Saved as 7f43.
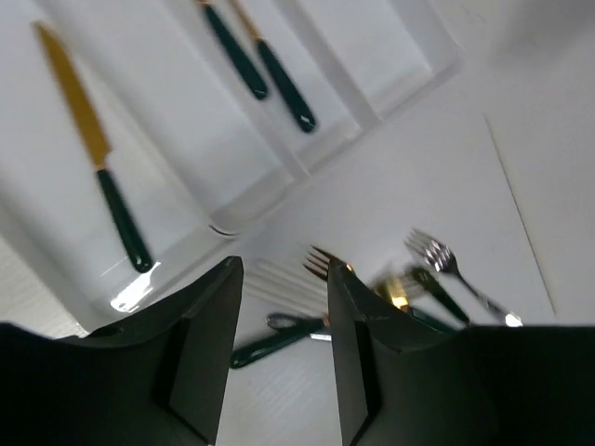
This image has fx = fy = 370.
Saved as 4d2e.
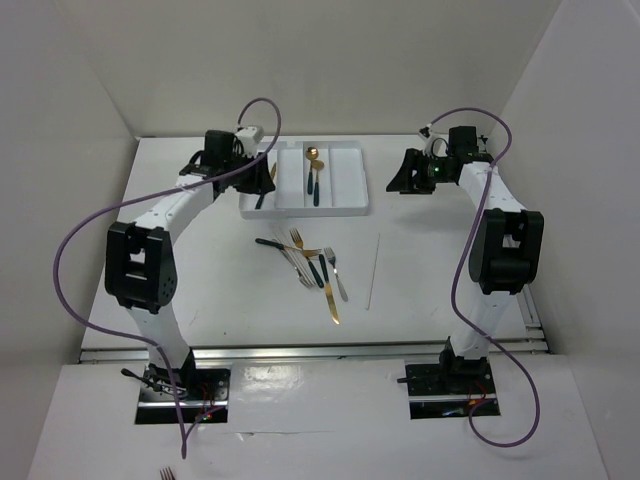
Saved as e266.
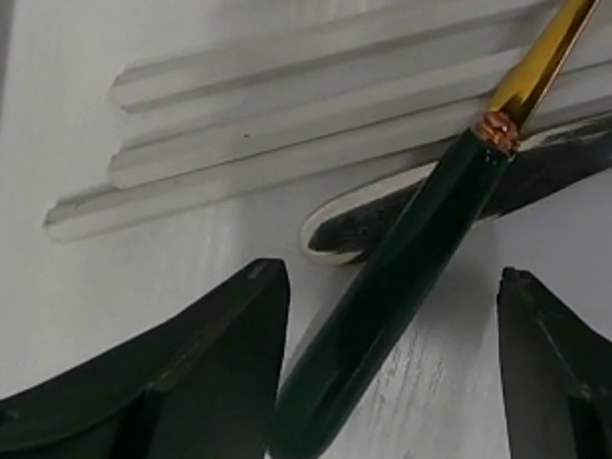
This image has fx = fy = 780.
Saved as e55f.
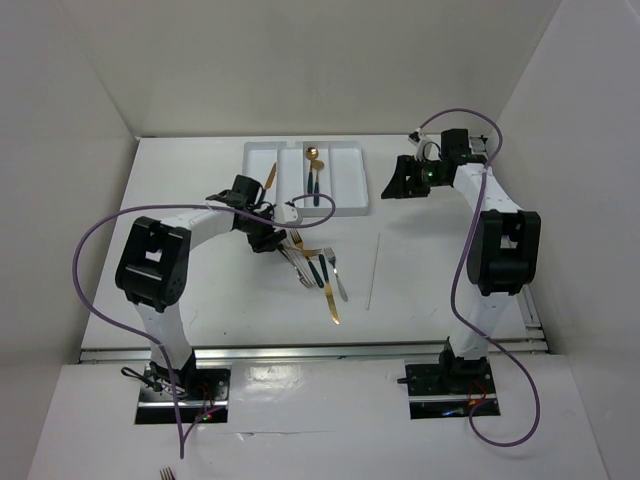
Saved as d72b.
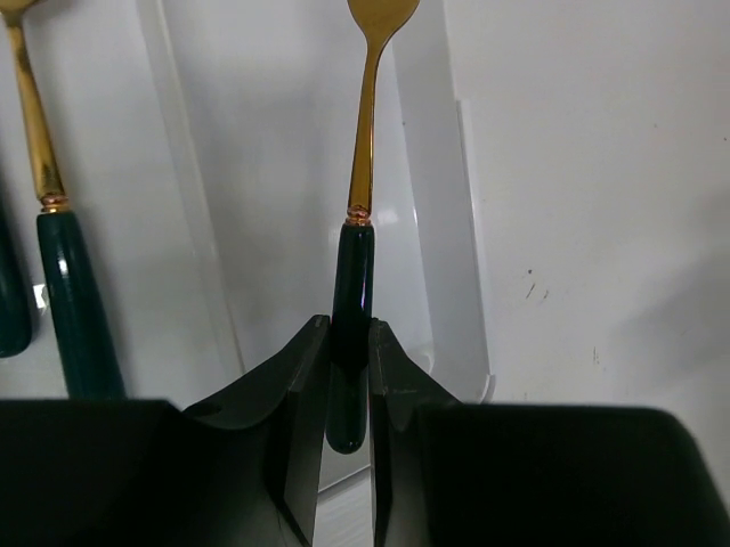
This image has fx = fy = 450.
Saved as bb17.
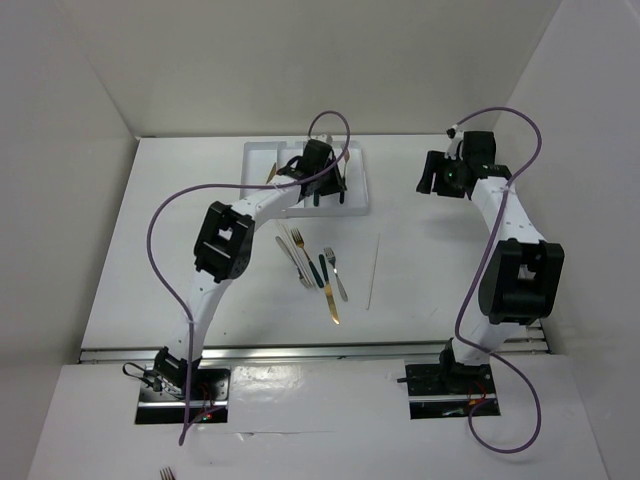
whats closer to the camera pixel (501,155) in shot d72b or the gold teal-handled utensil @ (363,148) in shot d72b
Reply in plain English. The gold teal-handled utensil @ (363,148) in shot d72b sits closer.
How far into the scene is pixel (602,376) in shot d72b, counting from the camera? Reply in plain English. Estimated at 31.7 centimetres.
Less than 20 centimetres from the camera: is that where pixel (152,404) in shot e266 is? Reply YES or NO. YES
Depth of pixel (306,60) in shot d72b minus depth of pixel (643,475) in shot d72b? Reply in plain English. 14.8 centimetres, approximately.
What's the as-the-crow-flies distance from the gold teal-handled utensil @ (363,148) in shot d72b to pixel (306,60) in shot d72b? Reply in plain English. Roughly 7.2 centimetres.
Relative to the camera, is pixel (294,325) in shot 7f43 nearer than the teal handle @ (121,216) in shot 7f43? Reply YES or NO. NO
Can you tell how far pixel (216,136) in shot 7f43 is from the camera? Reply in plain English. The depth is 29.3 centimetres.
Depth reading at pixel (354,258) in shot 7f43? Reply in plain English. That's 33.2 centimetres.
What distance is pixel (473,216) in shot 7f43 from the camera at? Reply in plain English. 37.3 centimetres, roughly.
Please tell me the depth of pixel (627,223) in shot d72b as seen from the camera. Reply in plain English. The depth is 31.2 centimetres.
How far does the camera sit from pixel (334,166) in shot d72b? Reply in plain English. It's 19.0 centimetres away.
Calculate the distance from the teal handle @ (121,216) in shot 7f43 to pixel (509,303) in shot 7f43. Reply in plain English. Looks like 38.2 centimetres.
